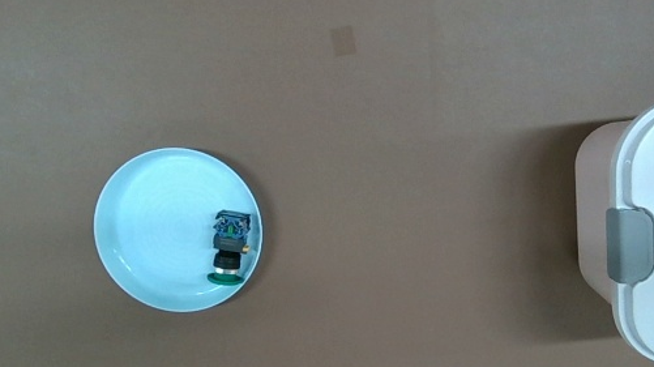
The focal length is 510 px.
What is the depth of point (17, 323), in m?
0.592
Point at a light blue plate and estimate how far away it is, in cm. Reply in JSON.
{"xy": [159, 203], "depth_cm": 56.9}
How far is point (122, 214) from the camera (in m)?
0.569
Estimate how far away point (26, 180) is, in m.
0.565
